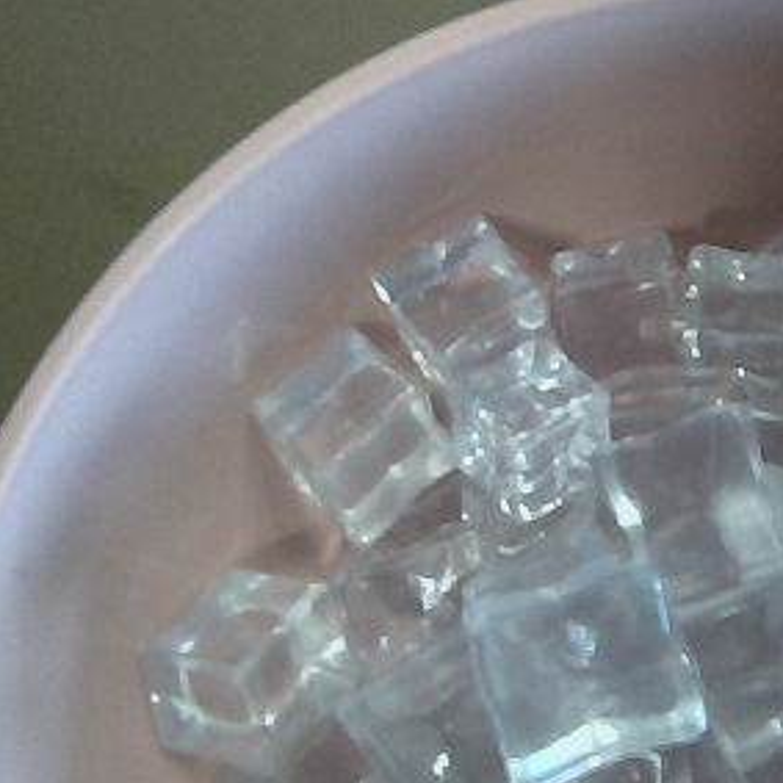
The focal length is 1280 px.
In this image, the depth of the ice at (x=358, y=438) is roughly 7.8 inches.
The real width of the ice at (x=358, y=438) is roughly 1.0 inches.
